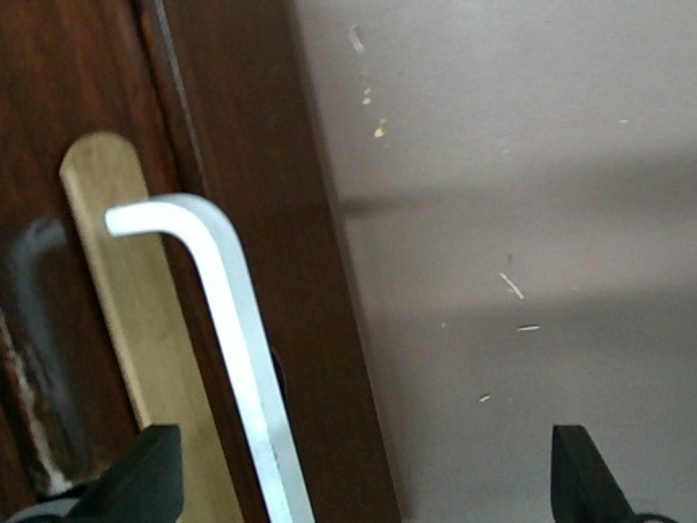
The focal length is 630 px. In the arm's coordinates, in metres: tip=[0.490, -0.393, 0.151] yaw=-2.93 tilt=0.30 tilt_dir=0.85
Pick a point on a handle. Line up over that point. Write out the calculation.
Handle: pixel (233, 341)
Where the gripper would land: (466, 242)
Gap right in the image ≈ -0.037 m
Gap up in the image ≈ 0.024 m (measured in the arm's xy plane; from this camera angle, the point appears below the landing spot)
Image right, in the arm's axes = (cos(yaw), sin(yaw)) = (cos(-2.93), sin(-2.93)) = (-0.978, -0.210)
Image up, in the arm's axes = (-sin(yaw), cos(yaw)) = (0.210, -0.978)
Move = gap right * image right + gap up * image up = -0.037 * (-0.978, -0.210) + 0.024 * (0.210, -0.978) = (0.041, -0.016) m
Target = tip + move = (0.490, -0.393) + (0.041, -0.016) = (0.531, -0.409) m
Length of the move = sqrt(0.041^2 + (-0.016)^2) = 0.044 m
Lined up before the move (within 0.02 m)? 0.044 >= 0.02, so no
